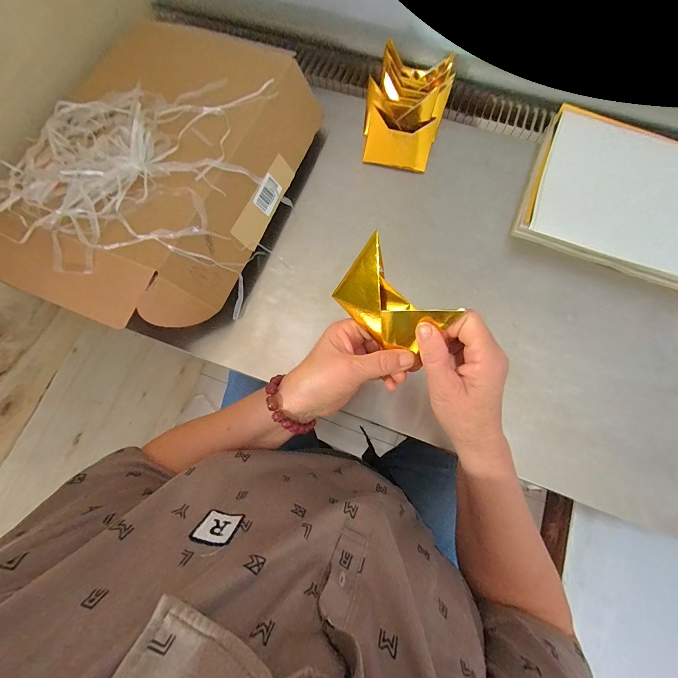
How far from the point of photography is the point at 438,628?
0.683 feet

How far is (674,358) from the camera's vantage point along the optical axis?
1.229 ft

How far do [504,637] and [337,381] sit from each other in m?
0.242

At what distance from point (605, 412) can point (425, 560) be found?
28.4 centimetres

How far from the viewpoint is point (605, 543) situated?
78.9 centimetres

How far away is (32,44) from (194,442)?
0.541m

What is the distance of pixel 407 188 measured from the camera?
459 mm

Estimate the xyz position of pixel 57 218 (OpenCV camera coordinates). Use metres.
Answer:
(-0.309, -0.132, 0.334)

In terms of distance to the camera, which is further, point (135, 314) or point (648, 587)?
point (648, 587)

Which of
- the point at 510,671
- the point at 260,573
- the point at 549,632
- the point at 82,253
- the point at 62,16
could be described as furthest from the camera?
the point at 62,16

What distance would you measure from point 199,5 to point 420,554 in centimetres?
86.6

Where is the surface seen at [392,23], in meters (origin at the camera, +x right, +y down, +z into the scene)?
(0.086, -0.502, 0.486)

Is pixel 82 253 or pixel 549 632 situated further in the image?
pixel 82 253

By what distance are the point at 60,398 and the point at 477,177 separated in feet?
2.794

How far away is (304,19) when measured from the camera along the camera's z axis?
50.7 centimetres

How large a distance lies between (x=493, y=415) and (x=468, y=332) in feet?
0.231

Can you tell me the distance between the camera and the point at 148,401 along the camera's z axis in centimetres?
89.0

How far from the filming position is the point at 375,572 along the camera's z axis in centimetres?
22.0

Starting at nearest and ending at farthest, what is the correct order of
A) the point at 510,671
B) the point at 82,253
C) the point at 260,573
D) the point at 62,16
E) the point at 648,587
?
1. the point at 260,573
2. the point at 510,671
3. the point at 82,253
4. the point at 62,16
5. the point at 648,587

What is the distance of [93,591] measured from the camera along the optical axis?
163 mm

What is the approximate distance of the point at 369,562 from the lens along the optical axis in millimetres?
224

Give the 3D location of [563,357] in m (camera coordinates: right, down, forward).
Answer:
(0.281, 0.023, 0.382)
